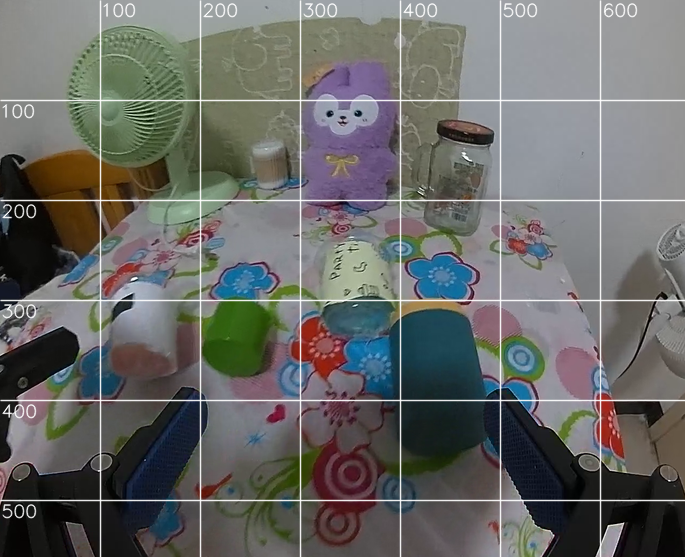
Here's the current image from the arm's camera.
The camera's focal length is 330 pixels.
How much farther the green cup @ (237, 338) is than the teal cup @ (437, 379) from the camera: 3.4 centimetres.
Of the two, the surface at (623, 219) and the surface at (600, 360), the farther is the surface at (623, 219).
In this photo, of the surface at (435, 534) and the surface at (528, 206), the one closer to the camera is the surface at (435, 534).
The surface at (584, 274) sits 54.4 centimetres from the camera.
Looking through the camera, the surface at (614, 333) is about 60.4 centimetres away.
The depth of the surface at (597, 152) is 40.1 centimetres.
